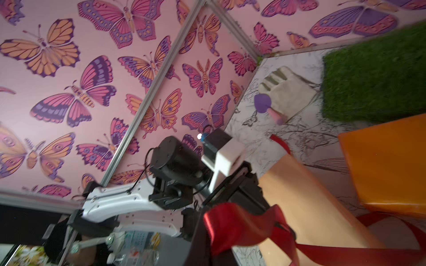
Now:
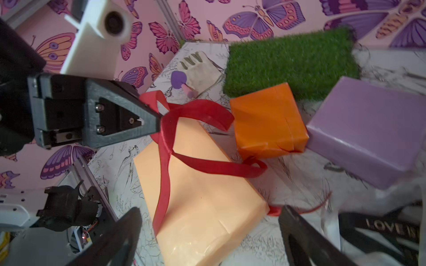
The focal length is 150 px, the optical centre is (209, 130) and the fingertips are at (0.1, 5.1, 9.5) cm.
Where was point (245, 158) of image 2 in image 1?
[372, 211]
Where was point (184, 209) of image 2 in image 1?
out of view
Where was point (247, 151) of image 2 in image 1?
[379, 208]
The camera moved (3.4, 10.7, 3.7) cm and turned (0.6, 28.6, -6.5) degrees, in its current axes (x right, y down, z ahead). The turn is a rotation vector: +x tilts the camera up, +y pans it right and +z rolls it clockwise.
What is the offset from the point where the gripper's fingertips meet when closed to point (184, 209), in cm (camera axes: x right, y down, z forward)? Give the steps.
In image 1: out of view, so can't triangulate
Depth by eye: about 23.4 cm
Right of the camera: about -3.9 cm
Down from the camera: about 11.5 cm
Offset = (right, down, depth) - fingertips = (-3.9, 11.5, 23.4) - (0.1, 5.1, 9.5) = (-4.0, 6.4, 13.9) cm
Would the fingertips close on that exact spot? no
